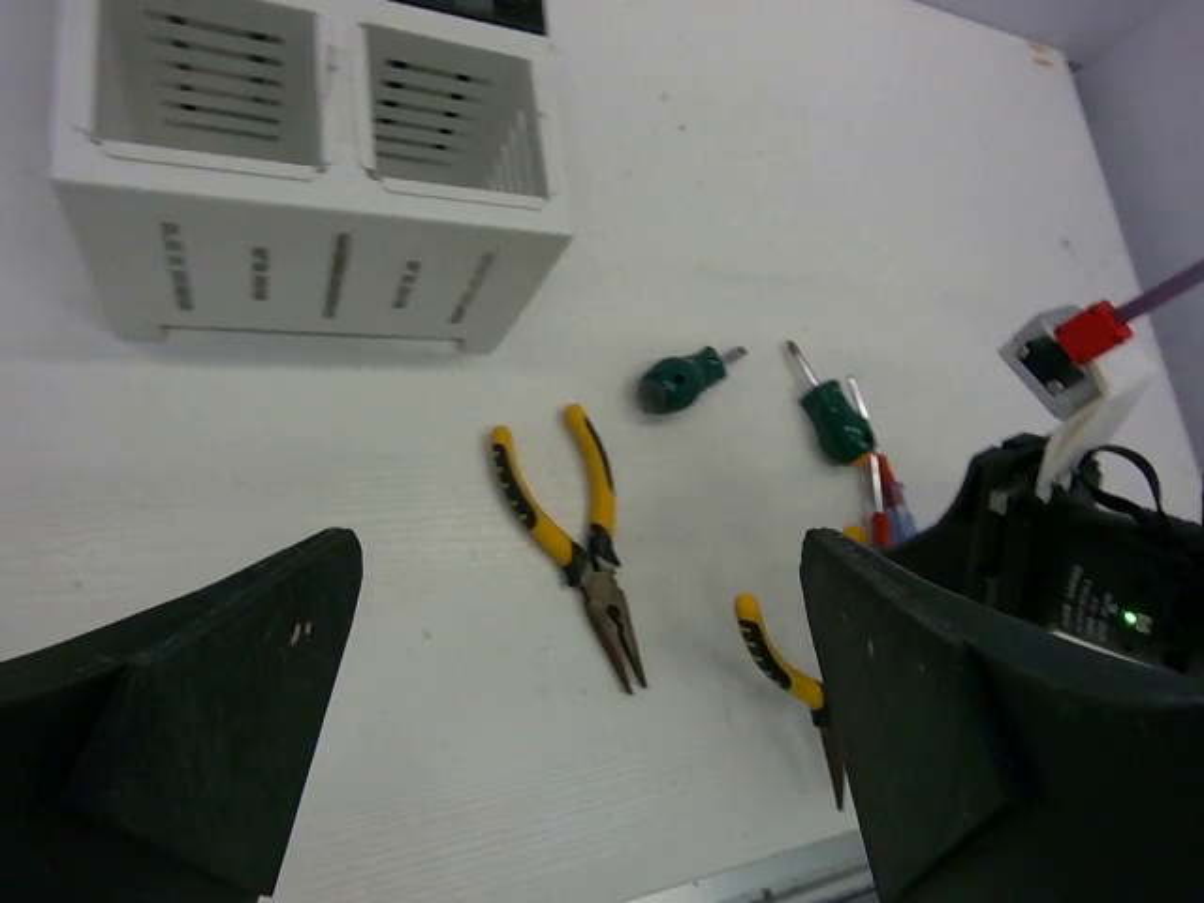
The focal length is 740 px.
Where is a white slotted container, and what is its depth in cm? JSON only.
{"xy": [320, 168], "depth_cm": 27.0}
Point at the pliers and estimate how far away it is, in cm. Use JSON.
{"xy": [591, 563], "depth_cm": 40.7}
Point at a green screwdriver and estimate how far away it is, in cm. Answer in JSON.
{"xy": [841, 431], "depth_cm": 48.5}
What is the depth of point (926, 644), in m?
0.091
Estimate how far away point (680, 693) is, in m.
0.420
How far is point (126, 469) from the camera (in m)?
0.333
